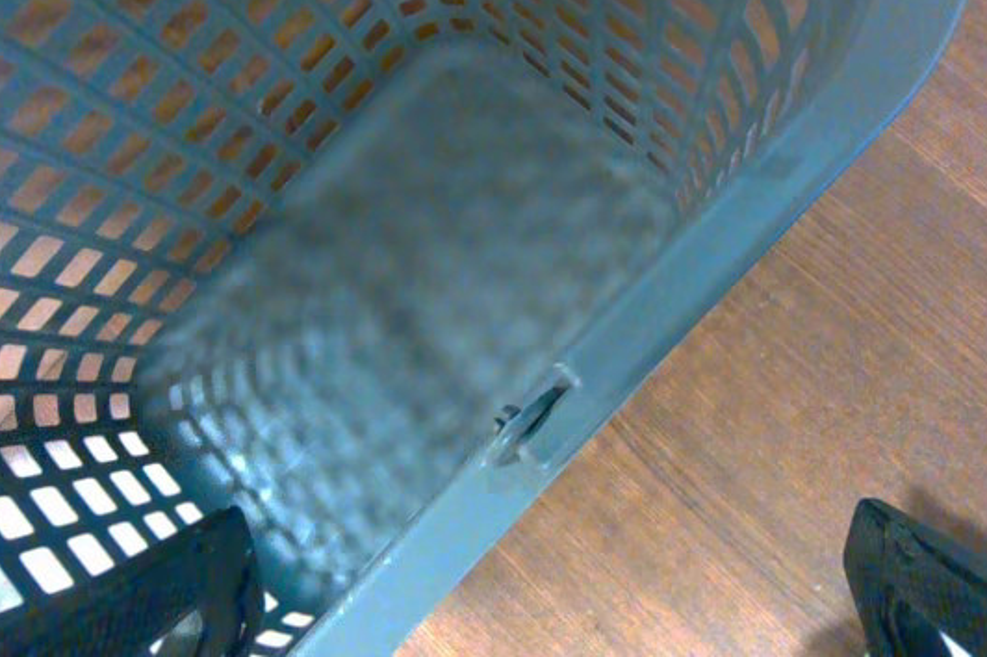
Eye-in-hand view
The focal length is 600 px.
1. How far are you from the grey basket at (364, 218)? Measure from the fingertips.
Close to 0.36 m.
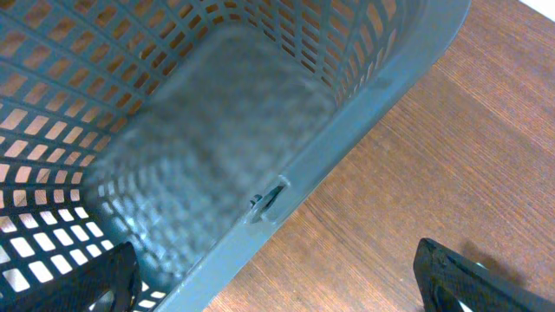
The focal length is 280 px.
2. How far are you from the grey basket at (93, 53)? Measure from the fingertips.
Close to 0.33 m.
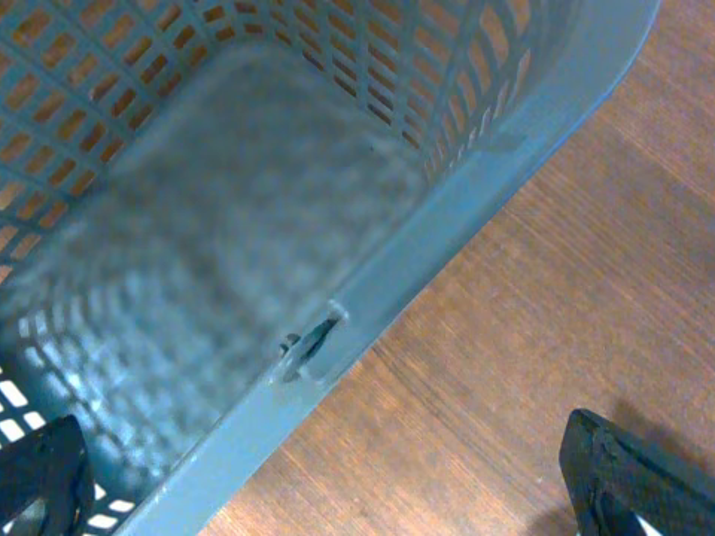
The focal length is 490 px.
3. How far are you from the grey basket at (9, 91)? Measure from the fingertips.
Close to 0.31 m.
